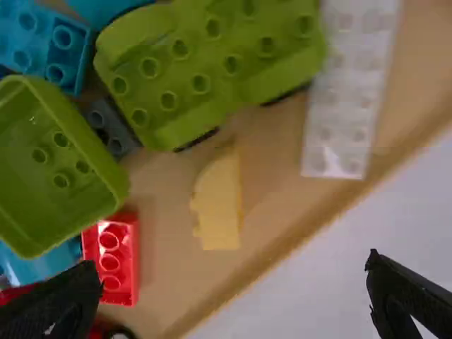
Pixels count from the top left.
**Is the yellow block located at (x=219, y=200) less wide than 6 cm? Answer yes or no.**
yes

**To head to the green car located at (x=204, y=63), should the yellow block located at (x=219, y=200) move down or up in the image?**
up

